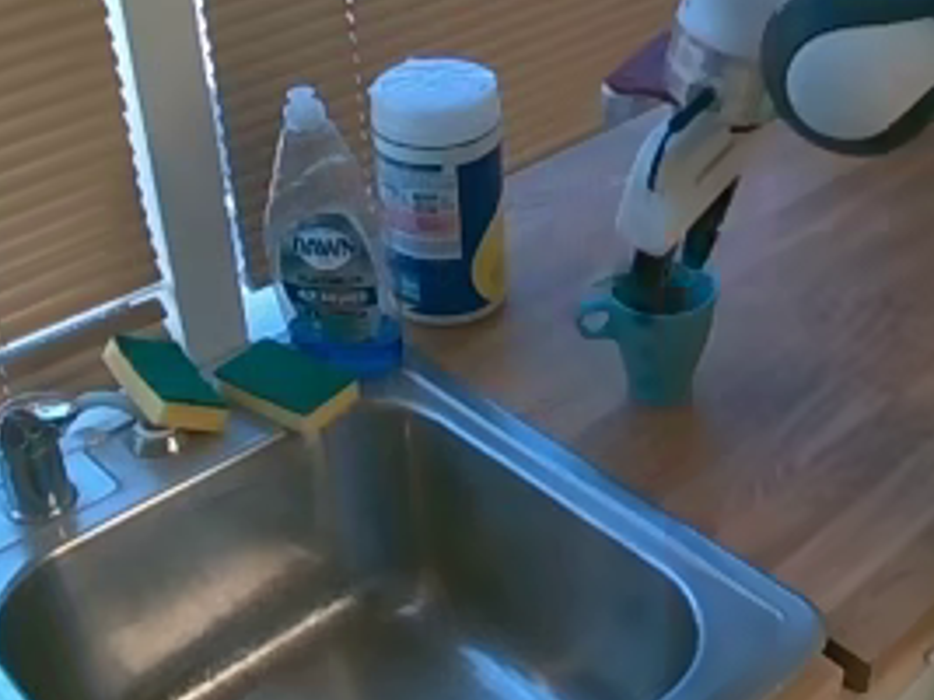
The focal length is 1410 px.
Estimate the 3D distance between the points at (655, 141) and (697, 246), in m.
0.201
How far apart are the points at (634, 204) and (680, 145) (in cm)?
4.9
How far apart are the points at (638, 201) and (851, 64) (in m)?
0.191
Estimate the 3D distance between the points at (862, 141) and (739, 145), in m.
0.190
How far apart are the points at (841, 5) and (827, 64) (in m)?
0.032
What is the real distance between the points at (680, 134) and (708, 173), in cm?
5.4
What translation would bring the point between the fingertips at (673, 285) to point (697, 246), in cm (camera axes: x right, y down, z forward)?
2.0, -2.8, 2.2
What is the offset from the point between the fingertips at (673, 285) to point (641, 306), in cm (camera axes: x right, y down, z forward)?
-2.6, 1.3, -4.1
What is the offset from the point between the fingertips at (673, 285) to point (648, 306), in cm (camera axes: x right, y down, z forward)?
-2.1, 1.3, -4.5
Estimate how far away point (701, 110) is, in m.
0.873
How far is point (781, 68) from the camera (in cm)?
76.2
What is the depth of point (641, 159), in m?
0.872
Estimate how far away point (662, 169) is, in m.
0.863
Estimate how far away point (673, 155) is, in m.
0.864
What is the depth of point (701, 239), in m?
1.049
